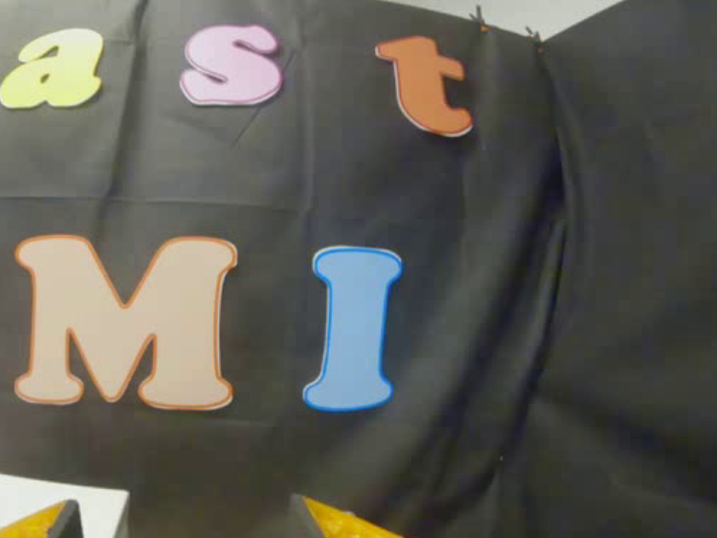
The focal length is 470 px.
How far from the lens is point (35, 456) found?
558mm

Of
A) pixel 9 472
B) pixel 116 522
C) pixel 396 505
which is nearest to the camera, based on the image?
pixel 116 522

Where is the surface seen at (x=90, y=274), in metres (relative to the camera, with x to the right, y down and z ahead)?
(-0.421, 0.005, 0.642)

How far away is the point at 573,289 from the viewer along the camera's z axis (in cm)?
83.4

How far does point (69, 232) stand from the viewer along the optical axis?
644mm

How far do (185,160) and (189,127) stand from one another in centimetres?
7.6

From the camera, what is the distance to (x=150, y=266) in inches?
26.66

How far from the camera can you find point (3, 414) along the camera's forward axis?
0.55 metres

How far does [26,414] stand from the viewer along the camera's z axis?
56.6 centimetres

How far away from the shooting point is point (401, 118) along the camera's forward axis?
2.853 feet

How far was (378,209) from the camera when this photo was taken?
81.4 centimetres

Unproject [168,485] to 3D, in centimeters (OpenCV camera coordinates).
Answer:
(-28.5, 40.2, 62.7)

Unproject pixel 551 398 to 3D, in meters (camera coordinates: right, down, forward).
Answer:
(0.390, 0.253, 0.799)

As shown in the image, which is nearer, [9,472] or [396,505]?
[9,472]

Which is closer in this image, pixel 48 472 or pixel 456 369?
pixel 48 472

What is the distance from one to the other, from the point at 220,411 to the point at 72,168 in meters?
0.54

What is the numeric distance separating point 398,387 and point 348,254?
0.27m

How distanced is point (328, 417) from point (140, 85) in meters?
0.75

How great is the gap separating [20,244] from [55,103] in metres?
0.32

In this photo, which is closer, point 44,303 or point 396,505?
point 44,303

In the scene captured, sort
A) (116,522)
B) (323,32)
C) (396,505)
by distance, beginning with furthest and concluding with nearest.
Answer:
(323,32)
(396,505)
(116,522)

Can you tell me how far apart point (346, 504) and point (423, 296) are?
42.9cm

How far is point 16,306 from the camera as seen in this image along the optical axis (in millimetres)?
592
